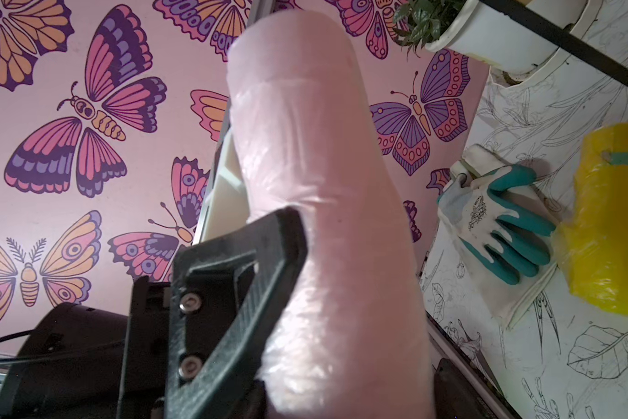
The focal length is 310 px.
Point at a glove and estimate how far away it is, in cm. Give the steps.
Location: (494, 225)
Opposite edges: (481, 176), (519, 278)
Apparent size = √((519 - 481)² + (278 - 176)²) = 109 px
Physical size ≈ 13.5 cm
Distance = focal length × physical size / apparent size = 310 × 13.5 / 109 = 38.4 cm
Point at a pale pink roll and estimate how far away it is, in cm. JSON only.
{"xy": [345, 373], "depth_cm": 7.1}
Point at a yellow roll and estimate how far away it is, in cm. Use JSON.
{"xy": [607, 247], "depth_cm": 23.1}
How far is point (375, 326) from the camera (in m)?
0.073
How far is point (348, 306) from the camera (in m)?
0.073
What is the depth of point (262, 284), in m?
0.078
